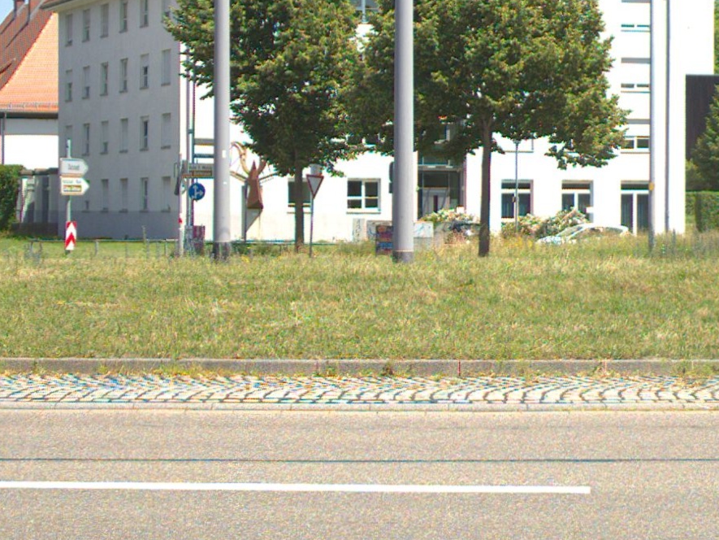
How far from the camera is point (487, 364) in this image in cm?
1970

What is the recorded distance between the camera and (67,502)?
1282 centimetres

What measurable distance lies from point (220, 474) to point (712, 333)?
26.0 ft

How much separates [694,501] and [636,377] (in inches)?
249

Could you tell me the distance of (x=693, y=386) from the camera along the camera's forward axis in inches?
732

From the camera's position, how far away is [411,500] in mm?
12917

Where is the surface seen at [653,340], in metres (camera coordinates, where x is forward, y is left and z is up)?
(20.90, -2.21, -0.52)

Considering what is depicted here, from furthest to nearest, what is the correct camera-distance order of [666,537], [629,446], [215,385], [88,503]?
[215,385] > [629,446] > [88,503] > [666,537]

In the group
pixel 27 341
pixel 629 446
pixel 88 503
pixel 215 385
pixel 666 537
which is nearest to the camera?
pixel 666 537

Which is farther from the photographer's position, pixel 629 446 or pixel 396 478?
pixel 629 446

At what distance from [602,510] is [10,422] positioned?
519cm

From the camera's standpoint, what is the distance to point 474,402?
1777 centimetres

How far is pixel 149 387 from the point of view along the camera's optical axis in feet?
60.3

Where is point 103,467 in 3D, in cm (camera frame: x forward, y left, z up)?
(1434, 131, -100)

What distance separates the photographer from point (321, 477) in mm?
13903

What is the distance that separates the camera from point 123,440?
51.6 ft

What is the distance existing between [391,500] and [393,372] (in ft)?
22.0

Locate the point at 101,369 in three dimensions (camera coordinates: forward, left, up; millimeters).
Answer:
(19800, 1819, -699)

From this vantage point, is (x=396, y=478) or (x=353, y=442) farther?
(x=353, y=442)

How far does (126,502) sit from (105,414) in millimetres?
4671

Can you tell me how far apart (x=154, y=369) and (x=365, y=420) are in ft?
10.3

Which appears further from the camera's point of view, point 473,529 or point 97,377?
point 97,377

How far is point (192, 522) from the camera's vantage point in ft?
40.3
